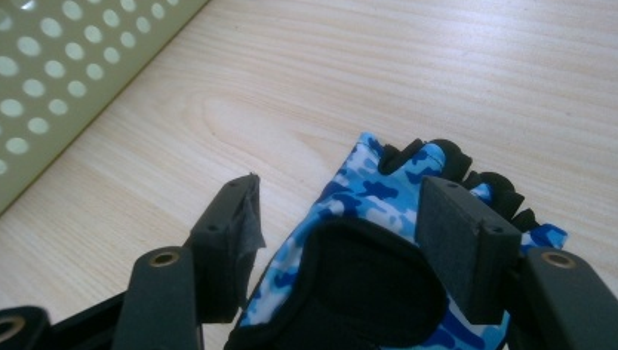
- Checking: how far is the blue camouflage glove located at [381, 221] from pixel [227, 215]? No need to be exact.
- They're about 72 mm apart.
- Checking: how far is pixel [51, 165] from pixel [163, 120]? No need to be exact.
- They're about 76 mm apart.
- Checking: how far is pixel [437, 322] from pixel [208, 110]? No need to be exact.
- They're about 164 mm apart.
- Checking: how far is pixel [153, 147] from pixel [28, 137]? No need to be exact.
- They're about 67 mm apart.
